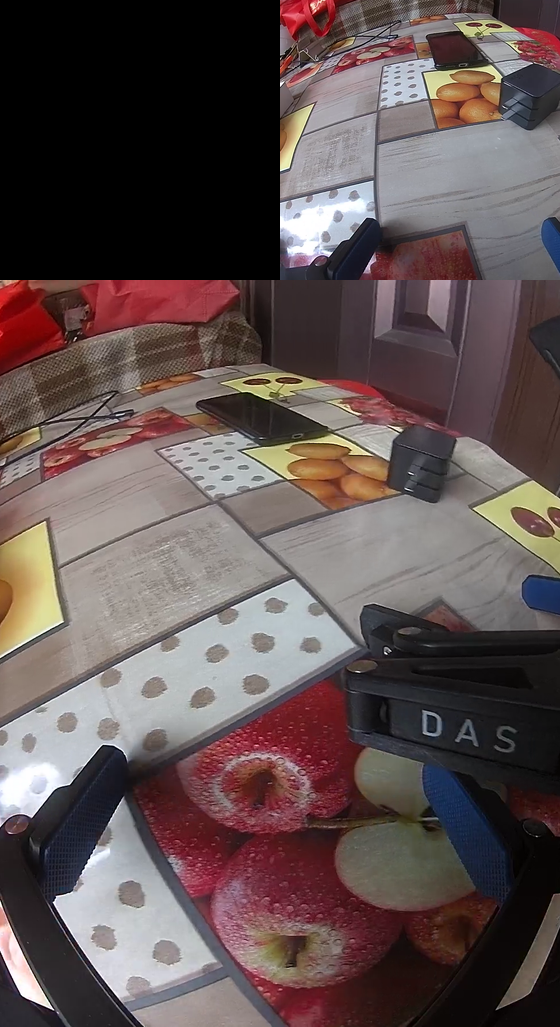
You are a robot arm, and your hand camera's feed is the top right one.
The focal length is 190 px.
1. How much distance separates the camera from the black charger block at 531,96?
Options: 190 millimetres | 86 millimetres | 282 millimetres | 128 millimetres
128 millimetres
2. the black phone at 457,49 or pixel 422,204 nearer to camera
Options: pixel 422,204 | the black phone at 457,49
pixel 422,204
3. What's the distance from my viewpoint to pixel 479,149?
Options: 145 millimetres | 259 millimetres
145 millimetres
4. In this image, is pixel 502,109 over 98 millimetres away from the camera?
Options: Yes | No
Yes
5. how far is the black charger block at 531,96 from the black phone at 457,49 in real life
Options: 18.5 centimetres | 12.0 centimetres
18.5 centimetres
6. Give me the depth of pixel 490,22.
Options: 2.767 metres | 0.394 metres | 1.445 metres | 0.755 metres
0.394 metres
